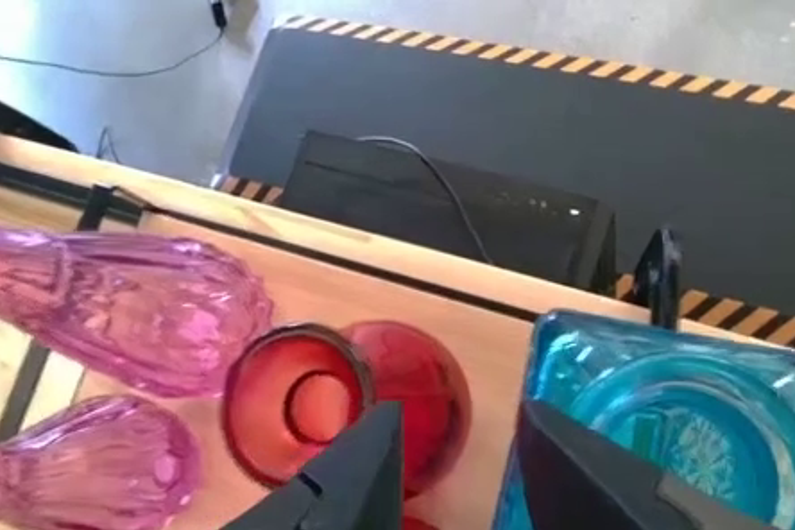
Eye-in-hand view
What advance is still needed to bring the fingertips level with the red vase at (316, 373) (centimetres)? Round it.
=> 5 centimetres.
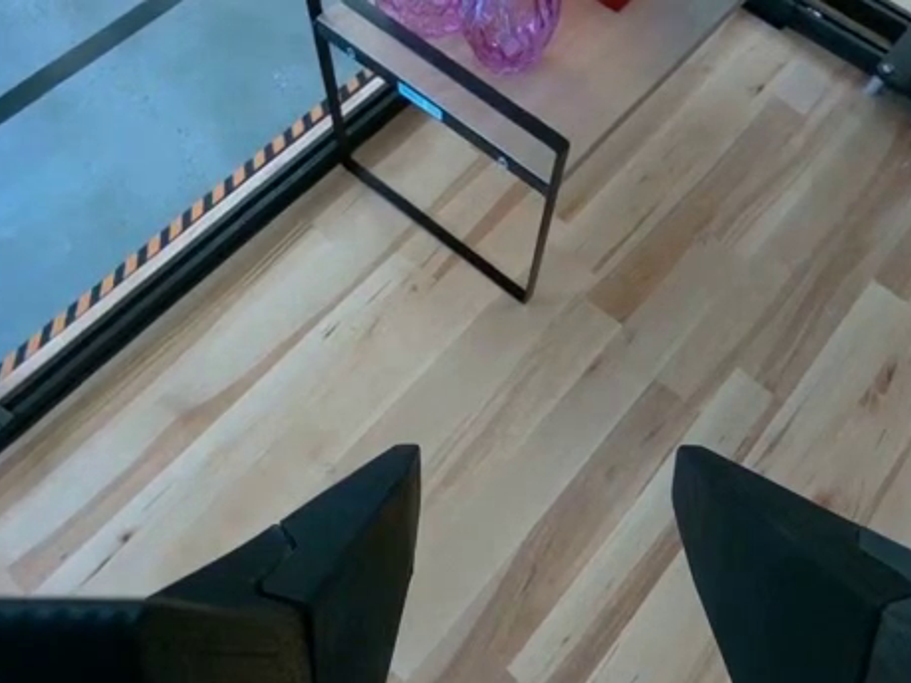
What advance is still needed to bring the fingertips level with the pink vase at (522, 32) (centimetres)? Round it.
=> 33 centimetres.
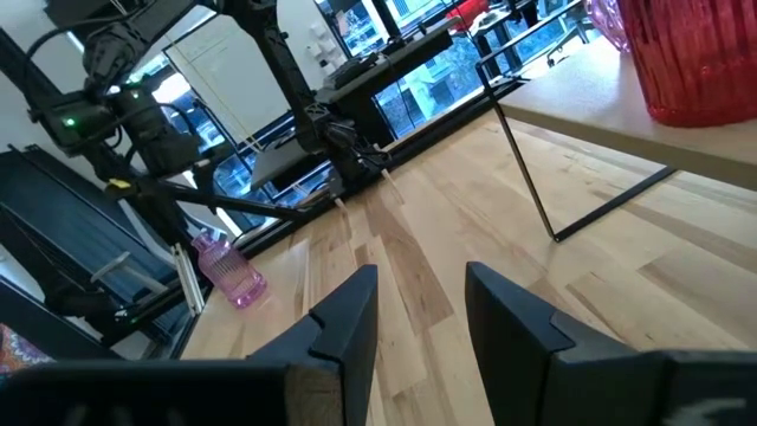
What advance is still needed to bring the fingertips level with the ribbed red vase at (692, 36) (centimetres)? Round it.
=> 5 centimetres.
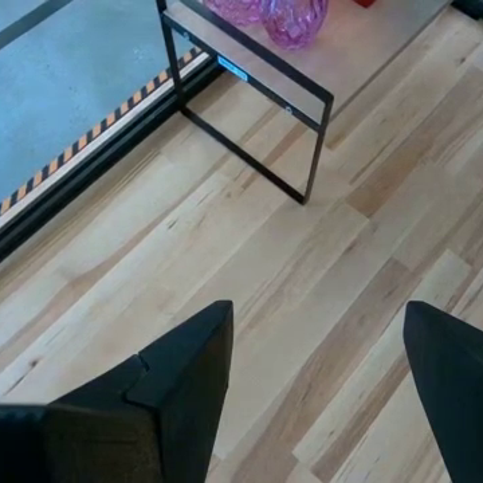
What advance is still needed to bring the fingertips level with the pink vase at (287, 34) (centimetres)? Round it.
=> 33 centimetres.
